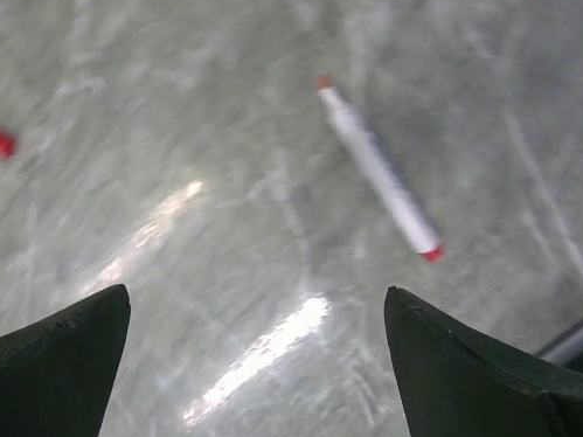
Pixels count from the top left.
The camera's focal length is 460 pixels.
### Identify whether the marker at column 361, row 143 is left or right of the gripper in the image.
right

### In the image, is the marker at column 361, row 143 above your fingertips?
yes

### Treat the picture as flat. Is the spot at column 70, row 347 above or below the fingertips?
below

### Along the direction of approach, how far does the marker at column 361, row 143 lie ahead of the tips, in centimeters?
11.1 centimeters

